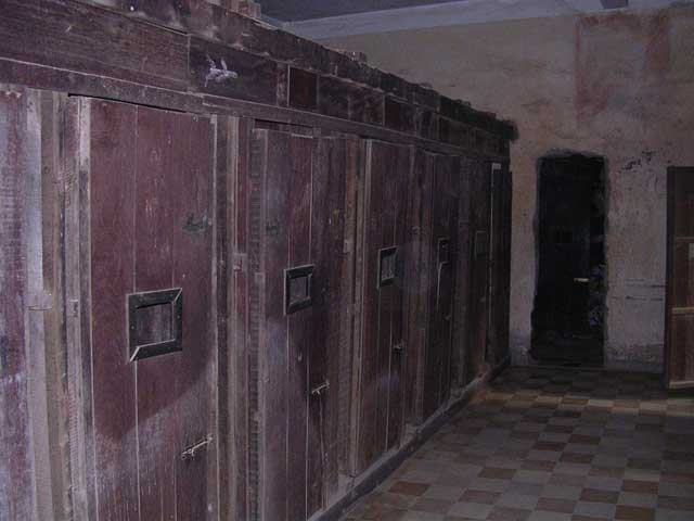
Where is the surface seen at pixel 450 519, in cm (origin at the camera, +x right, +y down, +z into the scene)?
(57, 143, 423)

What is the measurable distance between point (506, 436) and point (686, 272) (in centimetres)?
233

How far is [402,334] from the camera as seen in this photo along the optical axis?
5.03 metres

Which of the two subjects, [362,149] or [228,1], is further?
[362,149]

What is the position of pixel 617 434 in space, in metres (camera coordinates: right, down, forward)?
(2.02, 1.30, 5.73)

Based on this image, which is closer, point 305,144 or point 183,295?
point 183,295

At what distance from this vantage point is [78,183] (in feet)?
7.37

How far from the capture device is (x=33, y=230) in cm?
214

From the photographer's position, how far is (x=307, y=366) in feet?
12.1

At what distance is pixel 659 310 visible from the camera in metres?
7.63

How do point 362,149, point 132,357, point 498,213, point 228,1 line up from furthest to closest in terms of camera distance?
point 498,213 > point 362,149 > point 228,1 > point 132,357

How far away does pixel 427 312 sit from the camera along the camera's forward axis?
5.42 meters

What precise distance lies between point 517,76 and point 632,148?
4.49ft

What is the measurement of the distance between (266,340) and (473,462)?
2444 millimetres

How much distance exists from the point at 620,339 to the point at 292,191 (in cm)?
540

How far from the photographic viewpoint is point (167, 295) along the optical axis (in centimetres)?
262

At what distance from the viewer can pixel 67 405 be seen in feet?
7.38

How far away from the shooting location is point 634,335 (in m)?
7.73

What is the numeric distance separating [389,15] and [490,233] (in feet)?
8.96

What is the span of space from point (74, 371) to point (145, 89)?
36.7 inches

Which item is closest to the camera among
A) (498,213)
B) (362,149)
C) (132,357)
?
(132,357)

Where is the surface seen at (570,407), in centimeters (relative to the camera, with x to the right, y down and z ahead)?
(189, 124, 645)
